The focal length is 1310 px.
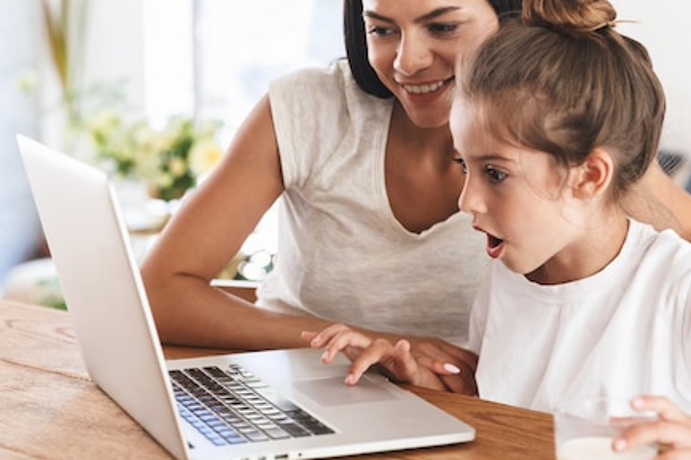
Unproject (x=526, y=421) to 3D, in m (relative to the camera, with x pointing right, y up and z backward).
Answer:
(0.18, -0.19, -1.32)

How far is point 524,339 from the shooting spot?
5.23ft

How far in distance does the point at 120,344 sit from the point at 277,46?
4.50 m

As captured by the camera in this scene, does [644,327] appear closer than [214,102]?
Yes

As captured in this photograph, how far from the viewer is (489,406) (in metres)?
1.38

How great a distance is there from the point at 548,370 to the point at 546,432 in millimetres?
272

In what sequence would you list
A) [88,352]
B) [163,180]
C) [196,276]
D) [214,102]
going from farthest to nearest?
[214,102]
[163,180]
[196,276]
[88,352]

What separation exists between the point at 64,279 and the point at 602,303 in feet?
2.03

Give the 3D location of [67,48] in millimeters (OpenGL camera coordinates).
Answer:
(-1154, 754, -5458)

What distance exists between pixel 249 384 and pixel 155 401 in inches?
9.5

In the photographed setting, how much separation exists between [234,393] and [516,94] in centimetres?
46

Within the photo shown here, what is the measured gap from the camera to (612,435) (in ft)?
3.54

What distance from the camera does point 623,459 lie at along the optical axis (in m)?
1.07

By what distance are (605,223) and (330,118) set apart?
55 cm

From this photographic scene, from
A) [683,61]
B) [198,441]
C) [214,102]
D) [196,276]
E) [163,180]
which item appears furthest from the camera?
[214,102]

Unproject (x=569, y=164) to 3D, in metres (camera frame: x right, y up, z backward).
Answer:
(0.26, 0.07, -1.49)

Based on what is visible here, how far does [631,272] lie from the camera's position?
1.52 m

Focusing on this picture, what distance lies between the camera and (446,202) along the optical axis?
193 centimetres

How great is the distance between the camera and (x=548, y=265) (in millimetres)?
1608

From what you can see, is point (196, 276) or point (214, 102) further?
point (214, 102)

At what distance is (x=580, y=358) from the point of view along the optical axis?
5.05 ft

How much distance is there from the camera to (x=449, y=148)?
1943 millimetres

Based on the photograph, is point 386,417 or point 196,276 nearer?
point 386,417
